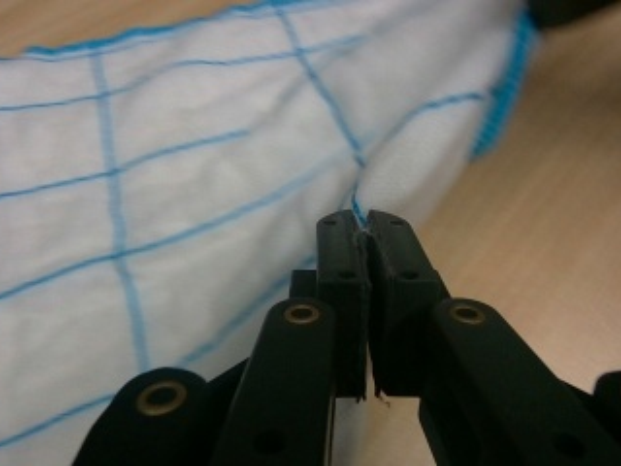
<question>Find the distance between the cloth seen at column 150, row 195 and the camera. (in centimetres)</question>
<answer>It's 16.9 centimetres away.</answer>
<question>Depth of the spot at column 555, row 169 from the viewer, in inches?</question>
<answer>It's roughly 6.8 inches from the lens.</answer>
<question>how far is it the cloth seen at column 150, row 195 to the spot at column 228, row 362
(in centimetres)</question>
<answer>About 7.6 centimetres, straight-line.</answer>
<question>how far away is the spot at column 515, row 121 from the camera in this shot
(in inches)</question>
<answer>Roughly 7.3 inches.</answer>
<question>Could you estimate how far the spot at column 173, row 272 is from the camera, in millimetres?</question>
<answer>152 millimetres.</answer>
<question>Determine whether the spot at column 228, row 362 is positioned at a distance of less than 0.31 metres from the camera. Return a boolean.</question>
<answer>true</answer>
